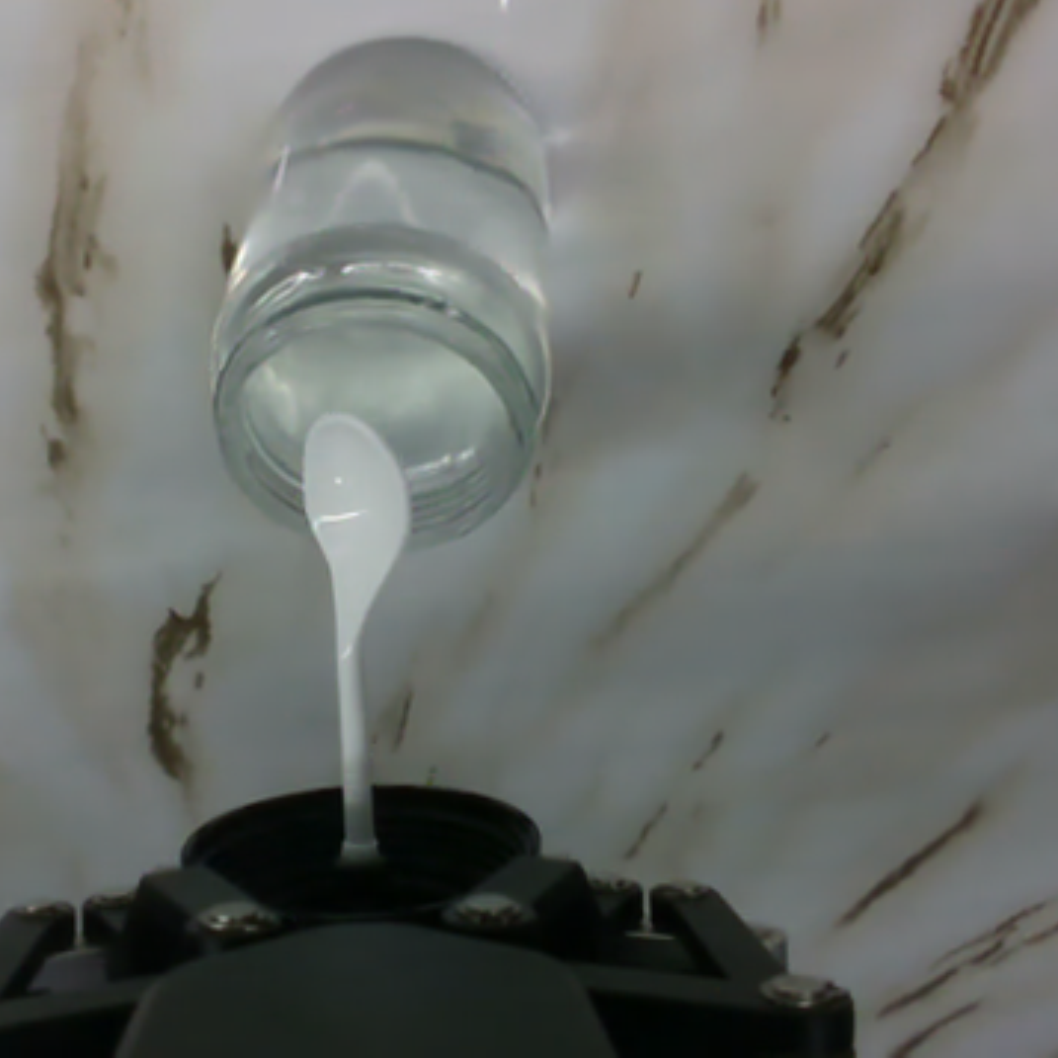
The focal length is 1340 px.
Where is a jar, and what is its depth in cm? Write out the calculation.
Position in the image: (380, 327)
Edges: (226, 291), (540, 291)
Span in pixels = 540 - 226 = 314 px
True span ≈ 5.9 cm
Distance = focal length * true span / span in pixels = 1340 * 5.9 / 314 = 25.2 cm
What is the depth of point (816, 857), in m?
0.50
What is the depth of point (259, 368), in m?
0.24
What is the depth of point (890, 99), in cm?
29.6
